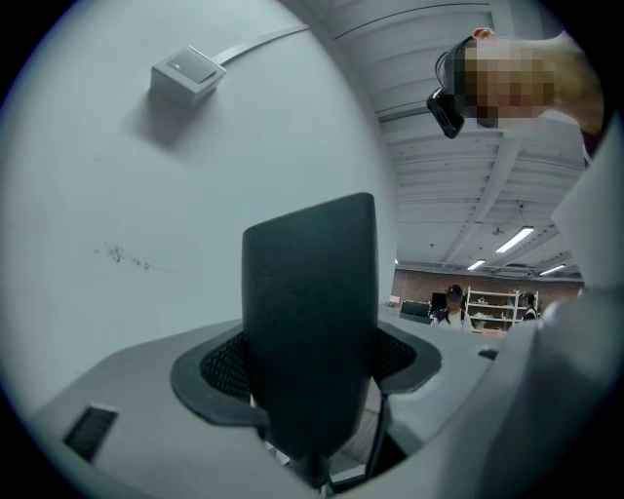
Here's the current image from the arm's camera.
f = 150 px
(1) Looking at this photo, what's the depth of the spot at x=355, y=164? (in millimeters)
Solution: 609
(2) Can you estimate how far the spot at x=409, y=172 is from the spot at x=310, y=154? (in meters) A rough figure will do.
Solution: 2.04
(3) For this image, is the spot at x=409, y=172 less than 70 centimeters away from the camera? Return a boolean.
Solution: false
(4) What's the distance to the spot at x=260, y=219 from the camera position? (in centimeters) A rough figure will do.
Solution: 27
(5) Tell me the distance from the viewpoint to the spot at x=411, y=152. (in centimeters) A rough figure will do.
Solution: 138
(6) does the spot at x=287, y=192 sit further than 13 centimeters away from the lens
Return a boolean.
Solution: true
